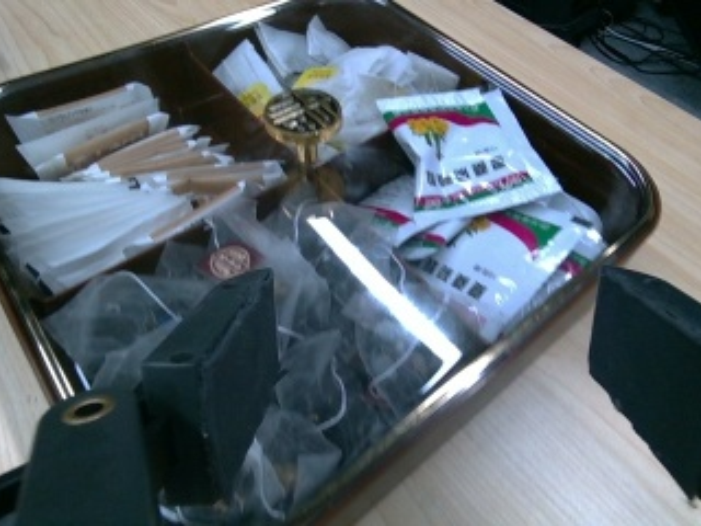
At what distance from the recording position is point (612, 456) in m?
0.200

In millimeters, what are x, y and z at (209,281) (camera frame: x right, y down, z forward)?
(-54, 7, 189)

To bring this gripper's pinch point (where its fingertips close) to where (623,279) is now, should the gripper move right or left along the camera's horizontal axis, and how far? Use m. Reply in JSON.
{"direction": "right", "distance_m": 0.034}

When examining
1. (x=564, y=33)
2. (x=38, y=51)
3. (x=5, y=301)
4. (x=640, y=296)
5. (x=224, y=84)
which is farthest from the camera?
(x=564, y=33)

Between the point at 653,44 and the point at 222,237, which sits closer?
the point at 222,237

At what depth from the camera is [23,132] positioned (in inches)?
9.87

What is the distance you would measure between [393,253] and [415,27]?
6.91 inches

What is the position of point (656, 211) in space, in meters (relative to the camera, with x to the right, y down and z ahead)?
(0.136, -0.023, 0.199)

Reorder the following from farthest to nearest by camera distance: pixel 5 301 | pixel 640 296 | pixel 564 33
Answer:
pixel 564 33, pixel 5 301, pixel 640 296

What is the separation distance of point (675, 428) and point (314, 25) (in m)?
0.315

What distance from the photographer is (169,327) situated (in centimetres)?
17.7

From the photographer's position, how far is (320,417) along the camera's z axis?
0.163 metres

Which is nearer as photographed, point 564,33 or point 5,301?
point 5,301

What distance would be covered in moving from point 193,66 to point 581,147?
22.3 centimetres

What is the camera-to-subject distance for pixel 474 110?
0.249 meters

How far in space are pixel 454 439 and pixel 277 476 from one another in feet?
0.301

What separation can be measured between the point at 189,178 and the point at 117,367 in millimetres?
92

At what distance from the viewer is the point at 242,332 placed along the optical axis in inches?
3.22

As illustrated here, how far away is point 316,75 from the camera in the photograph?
11.11 inches

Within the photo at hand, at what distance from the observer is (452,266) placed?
8.39 inches

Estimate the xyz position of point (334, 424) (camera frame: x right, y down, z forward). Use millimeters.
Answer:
(-5, 55, 162)

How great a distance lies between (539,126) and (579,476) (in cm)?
17.8

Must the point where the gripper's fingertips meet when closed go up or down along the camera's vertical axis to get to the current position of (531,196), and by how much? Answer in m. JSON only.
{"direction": "up", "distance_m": 0.040}

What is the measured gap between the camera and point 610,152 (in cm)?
22.8

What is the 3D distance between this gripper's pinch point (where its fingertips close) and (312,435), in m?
0.074

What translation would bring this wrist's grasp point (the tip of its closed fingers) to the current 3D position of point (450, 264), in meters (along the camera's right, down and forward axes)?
(0.027, -0.008, 0.103)

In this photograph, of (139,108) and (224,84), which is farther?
(224,84)
